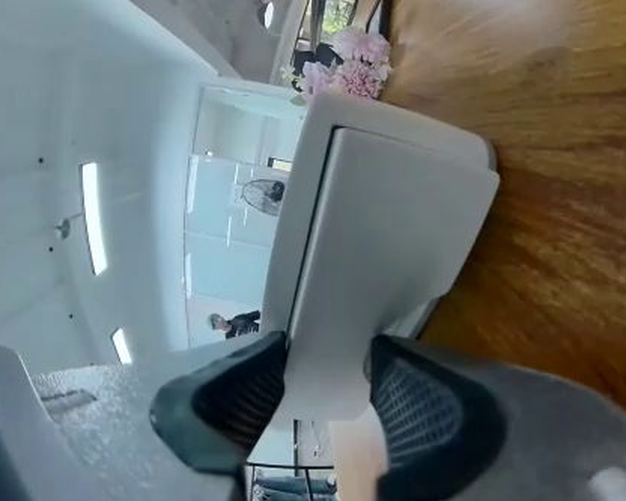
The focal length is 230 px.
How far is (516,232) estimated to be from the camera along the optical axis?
0.069 meters

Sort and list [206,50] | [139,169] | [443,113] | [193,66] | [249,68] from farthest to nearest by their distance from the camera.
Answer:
[249,68] → [139,169] → [193,66] → [206,50] → [443,113]

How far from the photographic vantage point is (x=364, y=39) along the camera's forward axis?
201mm

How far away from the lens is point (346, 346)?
4.09 inches

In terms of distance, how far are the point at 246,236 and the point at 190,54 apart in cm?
241.4

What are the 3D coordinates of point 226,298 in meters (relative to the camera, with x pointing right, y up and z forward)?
(-1.438, -0.816, 3.688)

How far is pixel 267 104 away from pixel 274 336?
3.489 meters

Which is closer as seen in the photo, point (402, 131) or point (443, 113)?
point (402, 131)

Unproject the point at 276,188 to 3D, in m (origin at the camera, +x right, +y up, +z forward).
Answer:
(-0.456, 0.751, 2.702)

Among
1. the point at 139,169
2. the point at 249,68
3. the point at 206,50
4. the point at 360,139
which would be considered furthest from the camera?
the point at 249,68

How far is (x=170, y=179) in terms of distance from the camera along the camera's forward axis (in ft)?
9.382

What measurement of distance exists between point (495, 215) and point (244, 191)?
3.099m

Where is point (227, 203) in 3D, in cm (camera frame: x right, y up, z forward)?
(-119.9, 64.0, 305.6)

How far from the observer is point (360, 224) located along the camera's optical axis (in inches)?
3.21

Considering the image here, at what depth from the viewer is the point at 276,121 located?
3.258 metres

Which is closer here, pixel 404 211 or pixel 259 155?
pixel 404 211

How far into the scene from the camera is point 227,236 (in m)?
3.247

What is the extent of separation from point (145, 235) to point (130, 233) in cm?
27.7

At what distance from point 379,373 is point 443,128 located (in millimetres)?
110

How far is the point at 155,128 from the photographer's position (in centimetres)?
252.7

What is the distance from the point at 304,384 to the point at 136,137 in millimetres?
3737

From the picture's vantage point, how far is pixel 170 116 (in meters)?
2.488

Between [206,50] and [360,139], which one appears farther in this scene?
[206,50]
